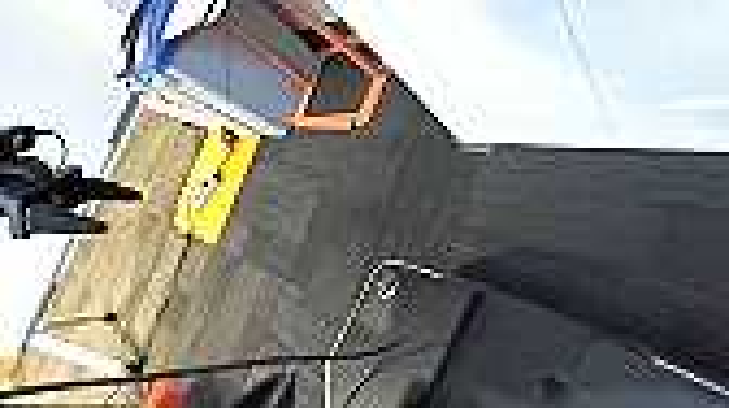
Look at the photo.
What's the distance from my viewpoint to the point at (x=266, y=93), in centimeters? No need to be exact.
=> Estimated at 164 centimeters.
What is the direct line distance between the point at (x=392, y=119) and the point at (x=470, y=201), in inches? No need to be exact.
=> I get 17 inches.
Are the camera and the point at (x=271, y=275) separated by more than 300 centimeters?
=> No
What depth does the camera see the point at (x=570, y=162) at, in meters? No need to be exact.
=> I'd estimate 0.96 meters.
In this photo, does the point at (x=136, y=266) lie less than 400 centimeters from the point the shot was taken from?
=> Yes
